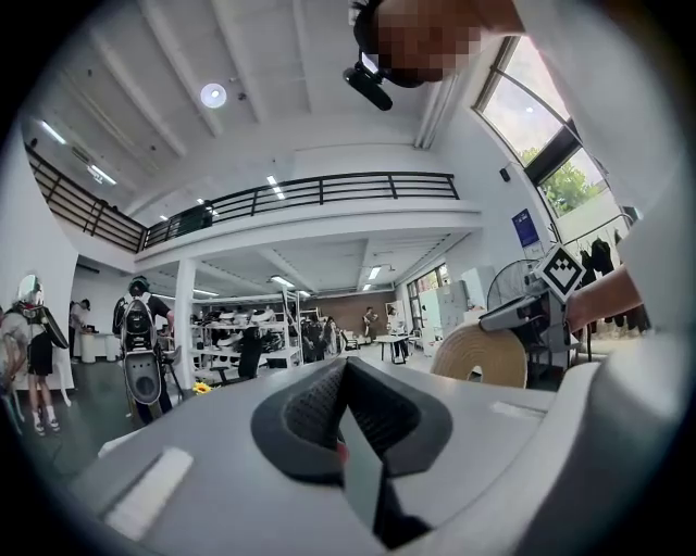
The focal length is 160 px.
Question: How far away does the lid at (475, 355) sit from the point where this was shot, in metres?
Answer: about 0.232 metres

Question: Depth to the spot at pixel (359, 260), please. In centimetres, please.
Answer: about 411.5 centimetres

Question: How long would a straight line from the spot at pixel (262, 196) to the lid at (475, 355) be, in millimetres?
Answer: about 3565 millimetres

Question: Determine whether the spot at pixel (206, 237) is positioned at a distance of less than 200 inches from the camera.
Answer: yep

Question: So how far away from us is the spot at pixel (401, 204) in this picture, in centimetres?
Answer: about 231.0 centimetres

